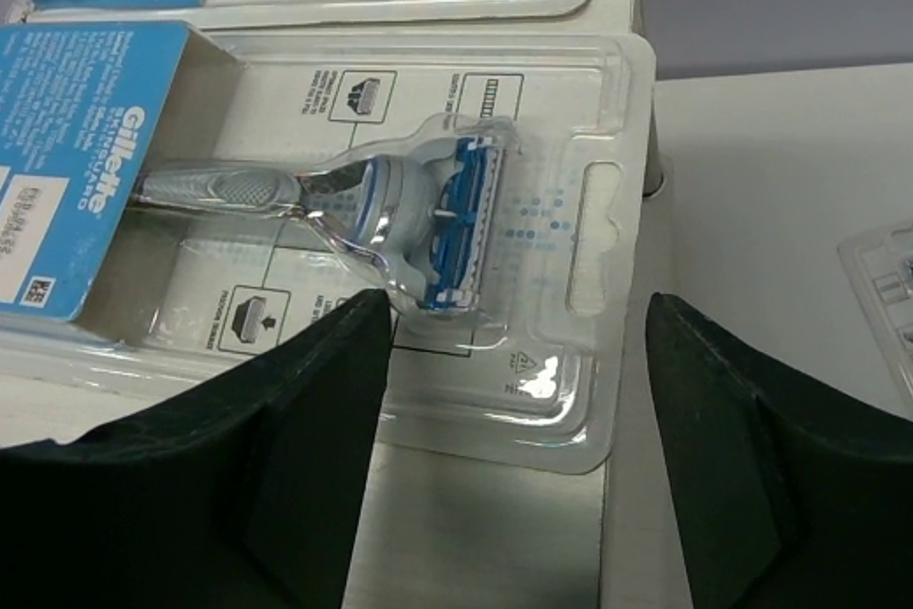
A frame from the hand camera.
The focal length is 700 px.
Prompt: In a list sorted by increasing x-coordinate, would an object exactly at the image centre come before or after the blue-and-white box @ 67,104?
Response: after

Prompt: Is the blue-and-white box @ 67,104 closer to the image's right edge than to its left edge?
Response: no

